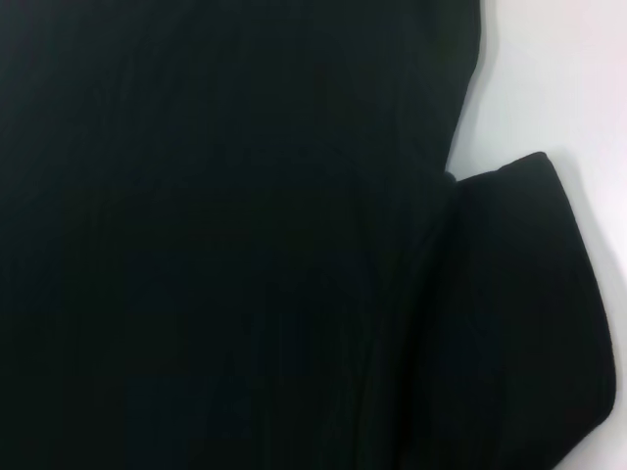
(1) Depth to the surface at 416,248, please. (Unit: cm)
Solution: Around 25.4 cm.
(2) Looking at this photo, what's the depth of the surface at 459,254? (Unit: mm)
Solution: Around 247 mm.
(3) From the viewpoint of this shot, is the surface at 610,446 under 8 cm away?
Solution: No.
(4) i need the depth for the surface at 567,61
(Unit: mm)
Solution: Around 261 mm.
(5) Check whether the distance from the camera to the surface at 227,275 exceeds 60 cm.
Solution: No.
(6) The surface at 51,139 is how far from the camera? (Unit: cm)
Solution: Around 44.3 cm.
